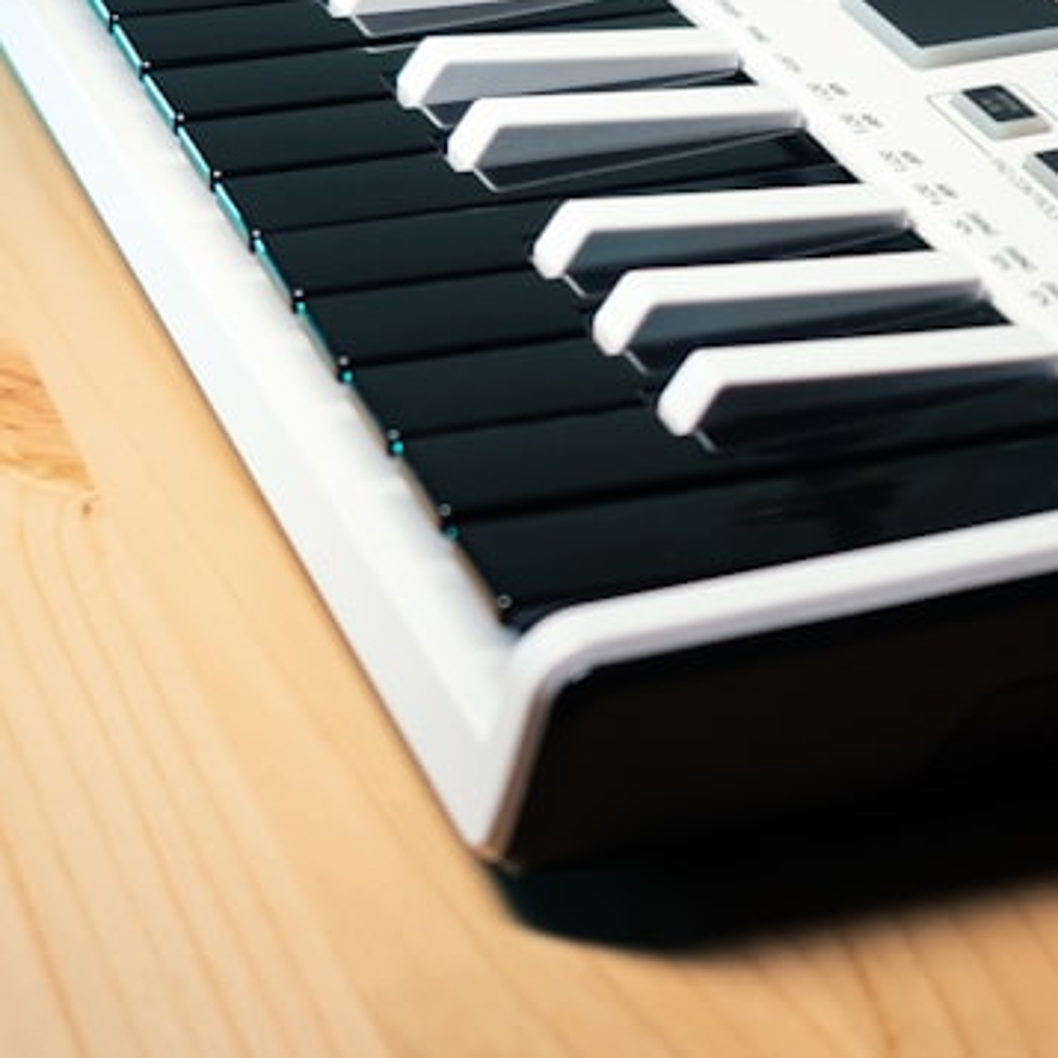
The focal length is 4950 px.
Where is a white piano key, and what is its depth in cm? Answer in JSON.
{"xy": [840, 377], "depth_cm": 62.2}
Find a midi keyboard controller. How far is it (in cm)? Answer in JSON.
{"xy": [852, 256], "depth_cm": 66.5}
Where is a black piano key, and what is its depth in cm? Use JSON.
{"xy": [689, 460], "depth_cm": 61.2}
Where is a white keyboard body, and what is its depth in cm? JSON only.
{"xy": [970, 214], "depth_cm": 67.4}
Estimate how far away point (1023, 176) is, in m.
0.684
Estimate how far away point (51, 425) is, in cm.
69.6
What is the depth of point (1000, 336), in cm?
63.5
